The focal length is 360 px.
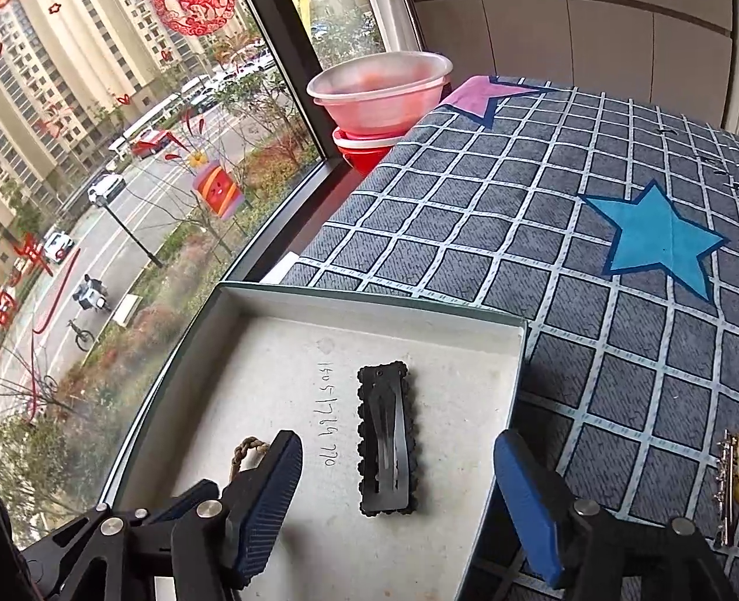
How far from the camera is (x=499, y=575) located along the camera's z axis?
0.117m

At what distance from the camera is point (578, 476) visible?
13.3 centimetres

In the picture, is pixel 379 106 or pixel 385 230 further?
pixel 379 106

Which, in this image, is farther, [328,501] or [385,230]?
[385,230]

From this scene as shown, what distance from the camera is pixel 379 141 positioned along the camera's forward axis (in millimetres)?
889

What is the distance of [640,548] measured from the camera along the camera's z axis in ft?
0.159

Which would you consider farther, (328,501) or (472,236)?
(472,236)

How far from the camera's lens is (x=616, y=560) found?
45 millimetres

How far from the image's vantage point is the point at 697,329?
146 millimetres

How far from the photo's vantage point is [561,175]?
0.260 m

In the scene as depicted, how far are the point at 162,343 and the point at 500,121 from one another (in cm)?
88.9

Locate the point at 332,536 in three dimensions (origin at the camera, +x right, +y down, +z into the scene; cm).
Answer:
(-2.0, 11.4, 14.8)

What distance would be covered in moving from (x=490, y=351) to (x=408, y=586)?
12.6 cm

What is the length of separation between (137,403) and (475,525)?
3.072 feet

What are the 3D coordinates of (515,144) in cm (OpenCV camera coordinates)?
(13.7, -15.6, 30.6)

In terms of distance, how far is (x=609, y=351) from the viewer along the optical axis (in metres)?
0.163

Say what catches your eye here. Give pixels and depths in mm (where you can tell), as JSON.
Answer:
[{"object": "black clip", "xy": [385, 446], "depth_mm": 164}, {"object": "silver clip", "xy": [724, 488]}]

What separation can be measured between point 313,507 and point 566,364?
6.03 inches
